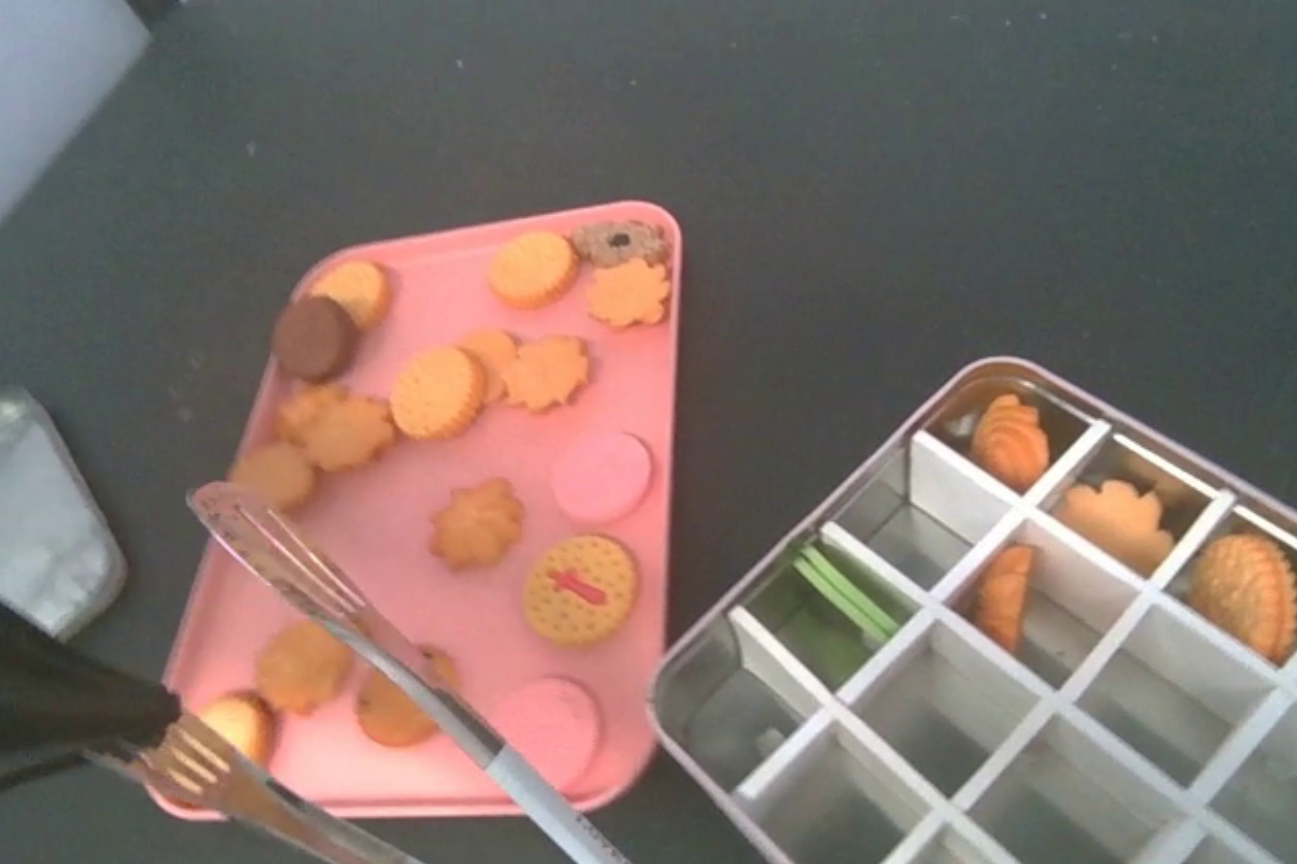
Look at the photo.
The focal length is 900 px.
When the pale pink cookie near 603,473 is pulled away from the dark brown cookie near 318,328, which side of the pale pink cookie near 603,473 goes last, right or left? Left.
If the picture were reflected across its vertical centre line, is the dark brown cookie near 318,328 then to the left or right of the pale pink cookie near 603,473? Right.
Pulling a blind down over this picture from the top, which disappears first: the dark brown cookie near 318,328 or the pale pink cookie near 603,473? The dark brown cookie.
